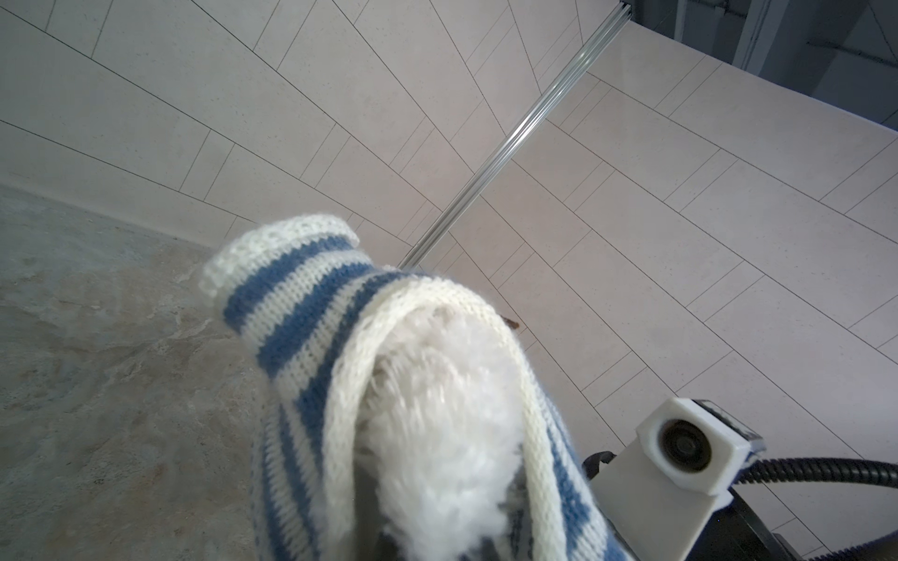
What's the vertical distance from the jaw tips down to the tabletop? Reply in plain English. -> To bring its tips level with the tabletop, the hand must descend 0.34 meters.
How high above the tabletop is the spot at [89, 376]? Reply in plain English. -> Measured up from the tabletop, the spot at [89, 376] is at 0.00 meters.
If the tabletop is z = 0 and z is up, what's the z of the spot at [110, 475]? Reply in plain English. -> Relative to the tabletop, the height of the spot at [110, 475] is 0.00 meters.
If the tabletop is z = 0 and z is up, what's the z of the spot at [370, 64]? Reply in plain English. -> Measured up from the tabletop, the spot at [370, 64] is at 0.44 meters.
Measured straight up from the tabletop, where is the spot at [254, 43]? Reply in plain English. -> The spot at [254, 43] is 0.34 meters above the tabletop.
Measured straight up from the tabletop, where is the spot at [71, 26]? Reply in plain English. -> Relative to the tabletop, the height of the spot at [71, 26] is 0.22 meters.
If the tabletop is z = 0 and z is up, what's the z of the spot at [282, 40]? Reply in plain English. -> The spot at [282, 40] is 0.37 meters above the tabletop.
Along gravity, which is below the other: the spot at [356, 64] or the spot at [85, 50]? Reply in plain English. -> Of the spot at [356, 64] and the spot at [85, 50], the spot at [85, 50] is lower.
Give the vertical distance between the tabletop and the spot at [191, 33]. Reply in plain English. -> Relative to the tabletop, the height of the spot at [191, 33] is 0.29 meters.
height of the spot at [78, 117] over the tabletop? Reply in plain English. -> Relative to the tabletop, the height of the spot at [78, 117] is 0.12 meters.
